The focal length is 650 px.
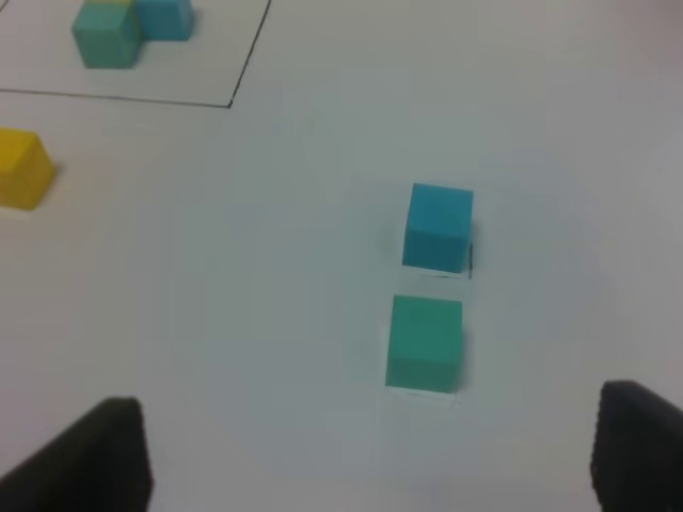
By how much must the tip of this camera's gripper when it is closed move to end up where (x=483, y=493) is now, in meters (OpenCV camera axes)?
(0.072, 0.095, 0.226)

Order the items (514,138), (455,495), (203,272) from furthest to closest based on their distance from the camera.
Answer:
1. (514,138)
2. (203,272)
3. (455,495)

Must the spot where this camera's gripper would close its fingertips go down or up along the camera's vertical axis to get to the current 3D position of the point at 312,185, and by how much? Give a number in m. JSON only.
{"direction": "up", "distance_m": 0.084}

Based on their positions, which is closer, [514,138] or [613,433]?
[613,433]

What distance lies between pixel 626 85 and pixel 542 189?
0.154 meters

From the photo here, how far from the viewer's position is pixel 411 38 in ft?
1.975

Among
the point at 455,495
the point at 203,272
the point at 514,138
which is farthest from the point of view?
the point at 514,138

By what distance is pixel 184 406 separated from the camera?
0.376 metres

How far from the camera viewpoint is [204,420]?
1.217 ft

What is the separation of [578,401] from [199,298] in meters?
0.241

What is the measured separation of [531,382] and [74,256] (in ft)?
1.013

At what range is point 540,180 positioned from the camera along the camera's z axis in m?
0.490

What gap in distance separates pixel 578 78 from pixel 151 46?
0.380 m

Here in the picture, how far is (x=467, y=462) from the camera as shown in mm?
357

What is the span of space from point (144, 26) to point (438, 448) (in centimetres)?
44.6

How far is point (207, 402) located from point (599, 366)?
0.766ft

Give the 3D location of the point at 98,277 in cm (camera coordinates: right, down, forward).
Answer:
(-16.2, 1.4, 43.3)

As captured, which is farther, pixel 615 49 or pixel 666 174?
pixel 615 49

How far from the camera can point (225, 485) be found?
0.348m

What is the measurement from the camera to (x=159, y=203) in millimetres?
475

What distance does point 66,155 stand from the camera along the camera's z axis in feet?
1.657

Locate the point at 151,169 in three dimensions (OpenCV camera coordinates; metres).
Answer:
(-0.147, -0.067, 0.497)

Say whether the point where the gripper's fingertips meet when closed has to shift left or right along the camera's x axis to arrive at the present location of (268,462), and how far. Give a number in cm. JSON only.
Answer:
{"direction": "left", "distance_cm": 4.4}

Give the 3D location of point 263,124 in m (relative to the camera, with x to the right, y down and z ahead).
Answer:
(-0.066, -0.108, 0.529)

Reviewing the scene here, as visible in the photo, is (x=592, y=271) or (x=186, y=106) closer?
(x=592, y=271)

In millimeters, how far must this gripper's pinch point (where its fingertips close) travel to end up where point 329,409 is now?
262

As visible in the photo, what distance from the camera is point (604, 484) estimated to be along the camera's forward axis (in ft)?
0.380
